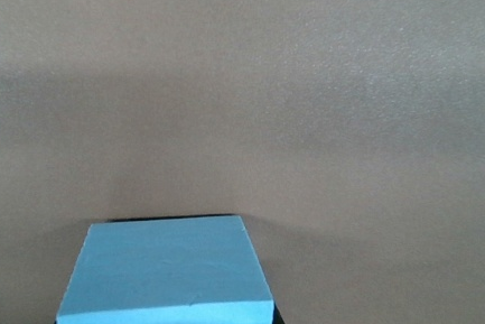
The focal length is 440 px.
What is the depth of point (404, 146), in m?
0.176
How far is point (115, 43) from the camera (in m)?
0.170
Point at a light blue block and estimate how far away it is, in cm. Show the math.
Location: (165, 321)
Endpoints: (57, 319), (271, 319)
Size in pixels = 271 − 57 = 214 px
Real size ≈ 6.0 cm
Distance = focal length × real size / size in pixels = 440 × 6.0 / 214 = 12.3 cm
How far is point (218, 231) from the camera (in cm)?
16.7
